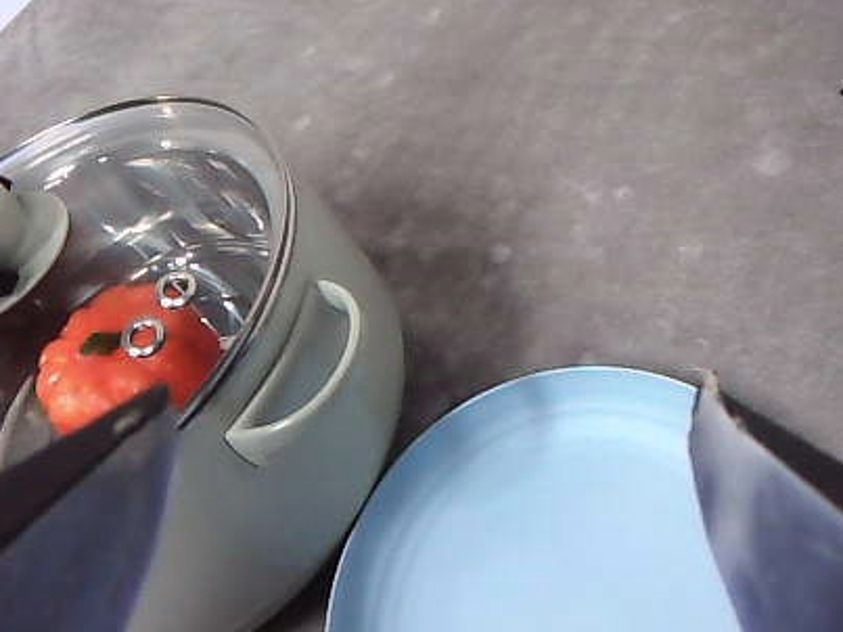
**Looking down the gripper's axis, how far ahead of the tips is the lid at 160,193? Give it in meters.**
0.348 metres

**Is the lid at 160,193 on the left or right of the gripper as seen in the photo?**
left

**Would the gripper still be short of the plate at 532,538 after advancing 0.5 metres in the direction it points? (Y/N)**
N

**On which side, left or right, of the fingers is the plate at 532,538?**
right

**image from the wrist: is it up or down to get on the plate at 532,538**
down

